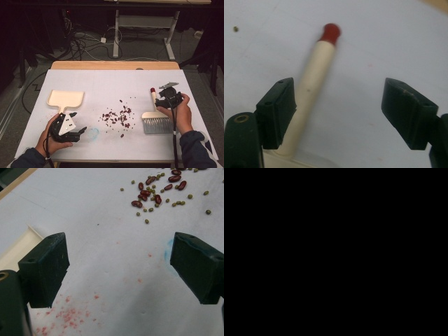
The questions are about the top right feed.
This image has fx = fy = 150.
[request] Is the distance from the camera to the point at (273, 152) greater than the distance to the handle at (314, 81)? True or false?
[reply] false
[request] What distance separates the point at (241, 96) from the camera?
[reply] 139 millimetres
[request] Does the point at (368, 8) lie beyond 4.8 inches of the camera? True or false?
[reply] true
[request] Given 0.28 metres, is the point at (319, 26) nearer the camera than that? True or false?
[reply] true
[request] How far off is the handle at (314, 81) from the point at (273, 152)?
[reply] 80 millimetres
